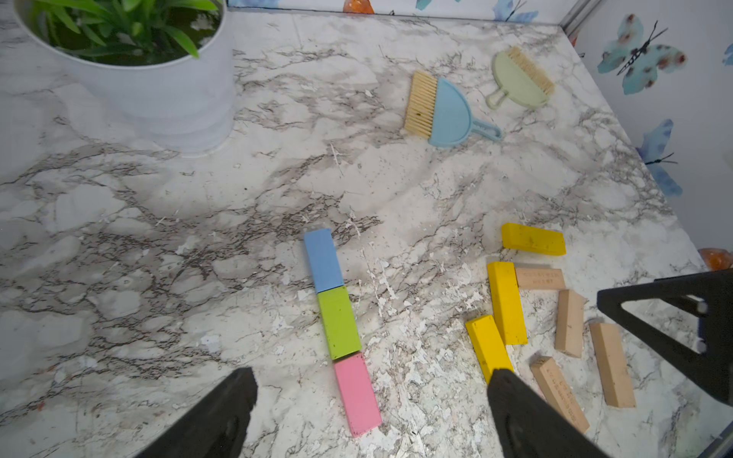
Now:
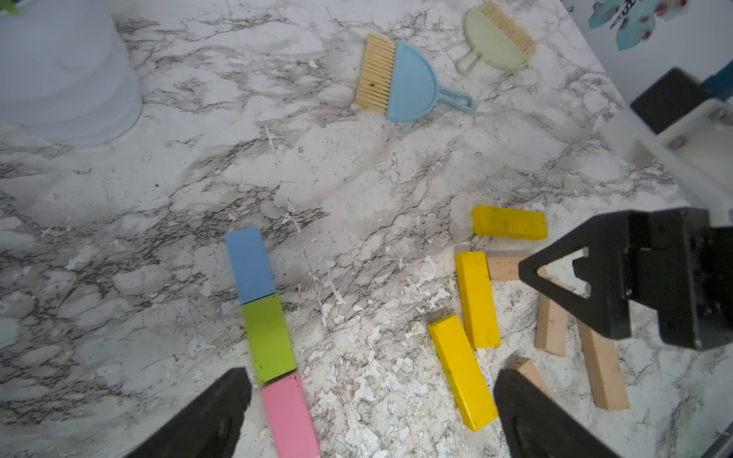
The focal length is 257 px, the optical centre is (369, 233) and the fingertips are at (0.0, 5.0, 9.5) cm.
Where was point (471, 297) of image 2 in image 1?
[502, 300]
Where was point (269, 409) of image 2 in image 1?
[340, 382]
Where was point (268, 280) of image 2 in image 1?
[338, 274]
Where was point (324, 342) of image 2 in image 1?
[380, 330]
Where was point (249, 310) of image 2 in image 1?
[323, 297]
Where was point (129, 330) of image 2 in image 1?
[225, 308]
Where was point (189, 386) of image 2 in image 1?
[273, 358]
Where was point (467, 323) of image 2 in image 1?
[499, 323]
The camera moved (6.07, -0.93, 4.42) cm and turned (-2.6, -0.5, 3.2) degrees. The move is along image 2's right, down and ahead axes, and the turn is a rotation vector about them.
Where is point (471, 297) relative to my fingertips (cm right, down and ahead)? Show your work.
In image 1: (502, 300)
Lens distortion: small
Corrected for the turn = (502, 300) rotated by (2.6, 0.5, -3.2) degrees = (507, 280)
Parallax in x = 507 - 471 = 36 px
Pixels from centre = 507 - 369 = 138 px
Depth = (focal length * move right - pixels from centre * move ahead) / parallax = (257 * 6.07 - 138 * 4.42) / 36 = (1559.99 - 609.96) / 36 = 950.03 / 36 = 26.4 cm
Right of the camera ~ 10.4 cm
Down from the camera ~ 6.1 cm
Offset = (right, down, depth) - fingertips = (10.4, 6.1, 26.4) - (0.0, 5.0, 9.5) = (10.4, 1.1, 16.9) cm
Is that point where the fingertips would close? no
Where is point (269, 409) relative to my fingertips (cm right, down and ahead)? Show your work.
In image 1: (340, 382)
Lens distortion: small
Corrected for the turn = (340, 382) rotated by (2.6, 0.5, -3.2) degrees = (351, 368)
Parallax in x = 351 - 269 = 82 px
Pixels from centre = 351 - 369 = -18 px
Depth = (focal length * move right - pixels from centre * move ahead) / parallax = (257 * 6.07 - (-18) * 4.42) / 82 = (1559.99 - (-79.56)) / 82 = 1639.55 / 82 = 20.0 cm
Right of the camera ~ -7.8 cm
Down from the camera ~ 12.9 cm
Offset = (right, down, depth) - fingertips = (-7.8, 12.9, 20.0) - (0.0, 5.0, 9.5) = (-7.8, 7.9, 10.5) cm
Is that point where the fingertips would close? no
